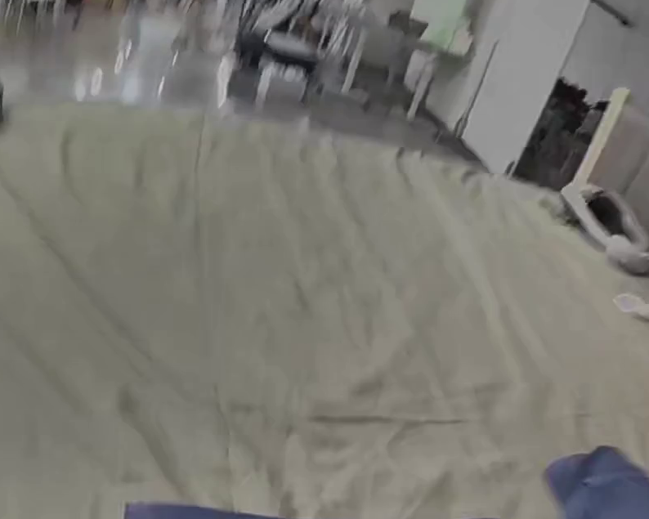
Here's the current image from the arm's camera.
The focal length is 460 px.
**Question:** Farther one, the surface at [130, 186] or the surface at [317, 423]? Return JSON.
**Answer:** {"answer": "surface at [130, 186]"}

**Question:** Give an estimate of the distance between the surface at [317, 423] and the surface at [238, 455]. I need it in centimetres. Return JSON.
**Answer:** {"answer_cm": 6.9}

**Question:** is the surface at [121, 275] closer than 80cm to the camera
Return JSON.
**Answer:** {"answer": true}

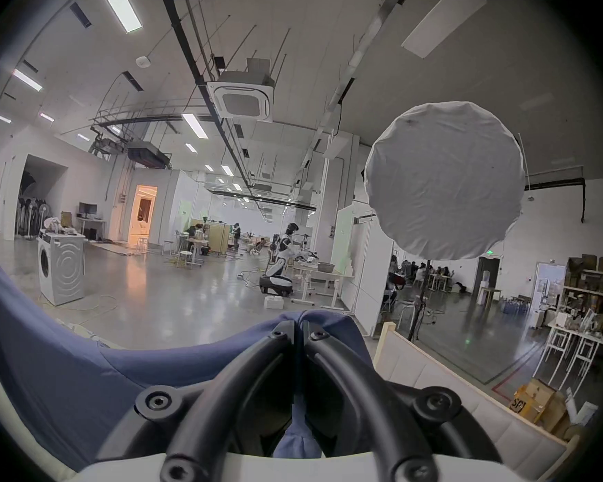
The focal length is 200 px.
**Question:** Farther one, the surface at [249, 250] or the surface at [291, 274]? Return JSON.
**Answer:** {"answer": "surface at [249, 250]"}

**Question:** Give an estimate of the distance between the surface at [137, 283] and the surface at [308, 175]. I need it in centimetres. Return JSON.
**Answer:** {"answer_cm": 648.8}

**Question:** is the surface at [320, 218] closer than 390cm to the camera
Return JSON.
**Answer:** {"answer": false}

